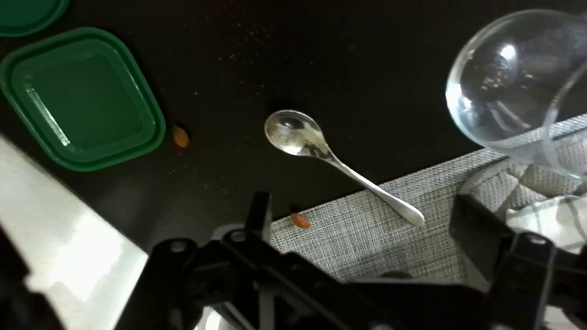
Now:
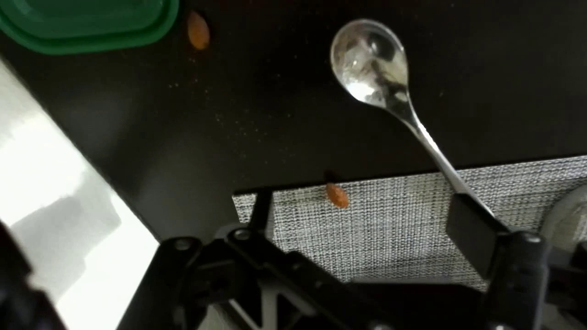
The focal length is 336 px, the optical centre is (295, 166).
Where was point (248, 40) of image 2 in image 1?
[213, 134]
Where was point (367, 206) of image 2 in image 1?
[325, 223]
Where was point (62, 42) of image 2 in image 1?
[97, 162]
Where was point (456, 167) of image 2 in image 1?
[377, 183]
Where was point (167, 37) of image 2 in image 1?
[162, 144]
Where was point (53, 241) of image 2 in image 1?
[112, 294]
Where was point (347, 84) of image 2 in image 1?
[283, 148]
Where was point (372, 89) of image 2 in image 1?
[299, 147]
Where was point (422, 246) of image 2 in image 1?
[375, 244]
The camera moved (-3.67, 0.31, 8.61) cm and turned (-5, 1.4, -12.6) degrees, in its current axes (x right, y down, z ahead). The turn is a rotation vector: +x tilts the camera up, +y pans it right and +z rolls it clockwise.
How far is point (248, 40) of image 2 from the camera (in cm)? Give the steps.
In image 1: (213, 134)
Lens distortion: small
With the camera's turn undone = (213, 134) rotated by (5, -1.4, 12.6) degrees = (215, 86)
Disparity in y = 86 - 40 = 46 px
Pixels from centre = 86 - 166 = -80 px
Depth = (focal length * move down - pixels from centre * move ahead) / disparity = (336 * 0.31 - (-80) * 8.61) / 46 = (104.16 - (-688.8)) / 46 = 792.96 / 46 = 17.2 cm
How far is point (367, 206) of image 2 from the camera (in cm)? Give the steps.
In image 1: (325, 223)
Lens distortion: small
With the camera's turn undone = (325, 223) rotated by (5, -1.4, 12.6) degrees = (307, 198)
Disparity in x = 307 - 367 = -60 px
Pixels from centre = 307 - 295 = 12 px
Depth = (focal length * move right - pixels from centre * move ahead) / disparity = (336 * (-3.67) - 12 * 8.61) / (-60) = (-1233.12 - 103.32) / (-60) = -1336.44 / (-60) = 22.3 cm
